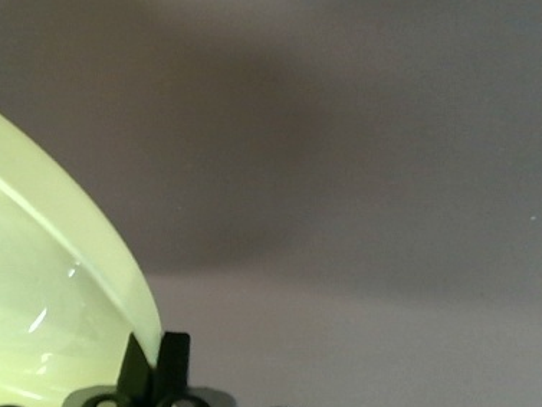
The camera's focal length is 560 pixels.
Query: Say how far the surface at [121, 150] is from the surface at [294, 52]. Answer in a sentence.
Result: The vector from the surface at [121, 150] to the surface at [294, 52] has a length of 104 millimetres.
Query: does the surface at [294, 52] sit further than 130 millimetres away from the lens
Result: Yep.
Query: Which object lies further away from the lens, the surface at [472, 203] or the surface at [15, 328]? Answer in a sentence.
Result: Of the pair the surface at [472, 203] and the surface at [15, 328], the one farther out is the surface at [472, 203].
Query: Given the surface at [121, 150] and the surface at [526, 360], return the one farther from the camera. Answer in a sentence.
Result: Comparing how far the surface at [121, 150] and the surface at [526, 360] are from the camera, the farther is the surface at [526, 360].
